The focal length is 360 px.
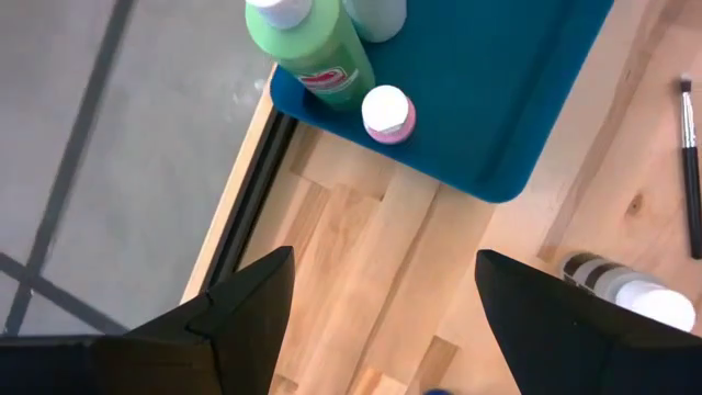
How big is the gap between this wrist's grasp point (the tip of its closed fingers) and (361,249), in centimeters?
20.3

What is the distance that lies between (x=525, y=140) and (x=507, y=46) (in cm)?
8.6

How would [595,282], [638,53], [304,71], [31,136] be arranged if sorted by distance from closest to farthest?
[304,71] < [595,282] < [638,53] < [31,136]

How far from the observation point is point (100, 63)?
1311 mm

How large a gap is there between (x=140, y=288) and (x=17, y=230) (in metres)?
0.602

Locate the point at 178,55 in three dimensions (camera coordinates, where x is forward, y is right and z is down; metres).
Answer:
(1.251, -0.625, -0.517)

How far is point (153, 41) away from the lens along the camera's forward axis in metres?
1.267

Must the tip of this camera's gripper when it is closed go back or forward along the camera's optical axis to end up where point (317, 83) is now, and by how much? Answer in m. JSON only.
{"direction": "forward", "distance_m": 0.109}

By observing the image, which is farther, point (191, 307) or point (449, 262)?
point (449, 262)

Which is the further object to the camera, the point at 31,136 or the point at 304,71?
the point at 31,136

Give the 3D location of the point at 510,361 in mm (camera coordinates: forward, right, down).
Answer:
(88, 39, 40)

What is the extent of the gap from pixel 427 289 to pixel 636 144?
19.7 centimetres

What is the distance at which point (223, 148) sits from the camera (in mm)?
1234

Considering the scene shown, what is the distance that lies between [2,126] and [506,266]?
1976 millimetres

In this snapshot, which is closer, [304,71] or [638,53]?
[304,71]

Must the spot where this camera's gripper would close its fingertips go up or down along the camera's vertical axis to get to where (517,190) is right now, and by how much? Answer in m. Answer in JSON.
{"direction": "up", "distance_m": 0.026}

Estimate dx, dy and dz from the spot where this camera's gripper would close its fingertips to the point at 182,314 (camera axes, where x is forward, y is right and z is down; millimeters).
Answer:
(-44, -42, 2)

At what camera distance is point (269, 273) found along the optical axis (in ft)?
0.281

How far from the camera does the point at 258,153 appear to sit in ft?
1.000

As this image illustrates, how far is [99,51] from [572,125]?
5.268ft

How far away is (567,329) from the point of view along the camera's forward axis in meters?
0.067

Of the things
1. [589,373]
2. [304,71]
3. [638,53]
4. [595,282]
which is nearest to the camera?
[589,373]

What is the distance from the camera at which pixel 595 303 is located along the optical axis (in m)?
0.070

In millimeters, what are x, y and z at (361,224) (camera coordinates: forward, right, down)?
(310, 6, 20)

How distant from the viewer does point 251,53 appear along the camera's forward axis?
1201 millimetres

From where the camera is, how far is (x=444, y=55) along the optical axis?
292 mm

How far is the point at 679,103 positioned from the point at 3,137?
2.010 meters
